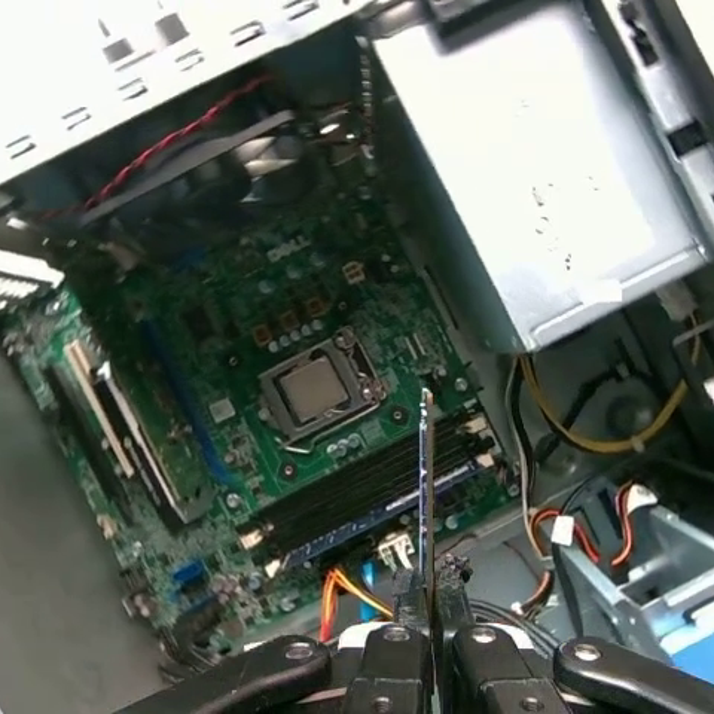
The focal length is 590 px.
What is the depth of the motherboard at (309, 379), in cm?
36.3
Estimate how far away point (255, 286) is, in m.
0.362
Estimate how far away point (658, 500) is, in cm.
30.4
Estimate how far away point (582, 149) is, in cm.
22.1
